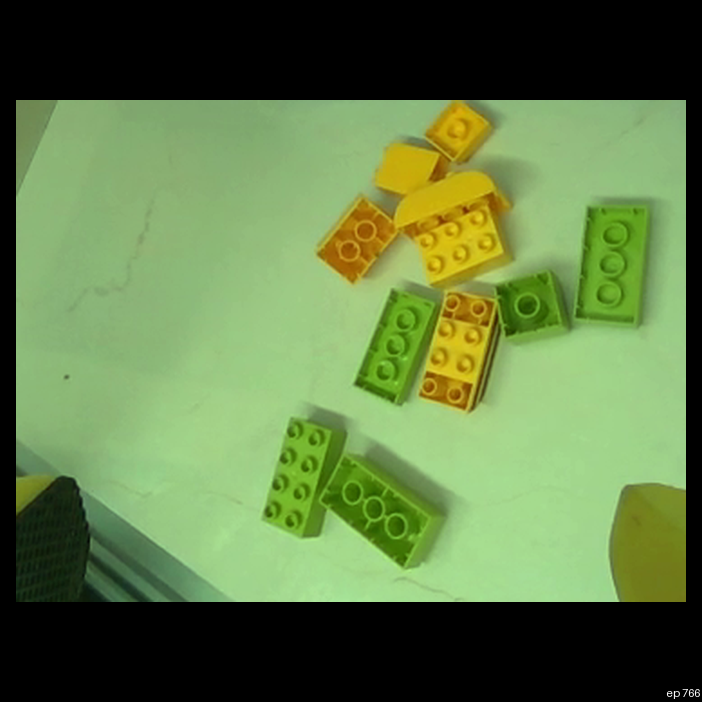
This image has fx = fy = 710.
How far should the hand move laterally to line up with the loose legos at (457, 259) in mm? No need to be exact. 65 right
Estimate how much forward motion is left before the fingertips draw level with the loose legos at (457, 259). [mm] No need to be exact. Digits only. 292
